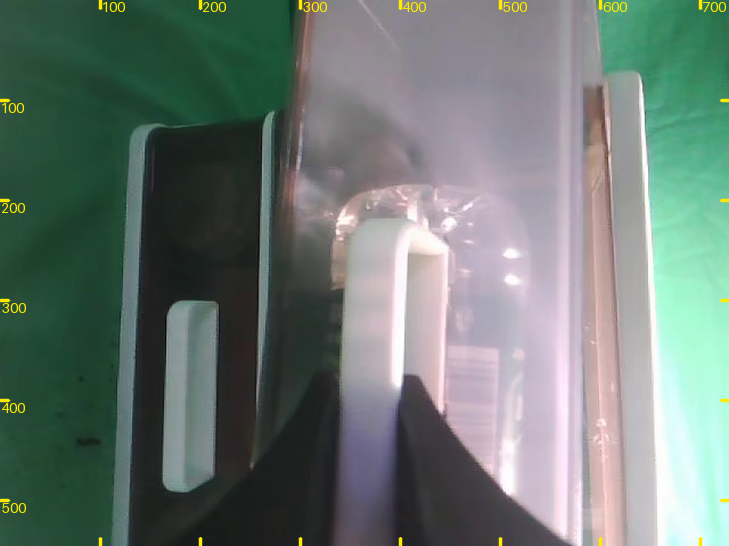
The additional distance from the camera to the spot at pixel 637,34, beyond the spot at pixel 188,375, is 19.9cm.
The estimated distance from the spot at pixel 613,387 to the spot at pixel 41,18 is 33.8cm.
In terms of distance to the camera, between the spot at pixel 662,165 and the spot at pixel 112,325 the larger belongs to the spot at pixel 662,165.
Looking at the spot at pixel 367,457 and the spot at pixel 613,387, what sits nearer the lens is the spot at pixel 367,457.
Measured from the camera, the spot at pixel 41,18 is 29.2cm away.
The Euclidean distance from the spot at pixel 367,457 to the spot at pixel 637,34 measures 50.4cm.
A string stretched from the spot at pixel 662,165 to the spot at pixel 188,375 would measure 40.3cm.
